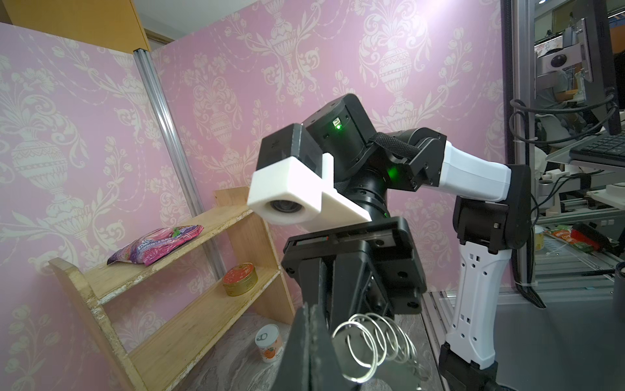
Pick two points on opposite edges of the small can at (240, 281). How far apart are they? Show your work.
Real size ≈ 9.0 cm
Edge pixels: (234, 266), (245, 292)
Apparent size = √((245 - 234)² + (292 - 266)²) = 28 px
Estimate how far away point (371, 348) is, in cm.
12.0
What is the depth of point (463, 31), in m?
0.525
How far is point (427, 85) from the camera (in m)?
0.573
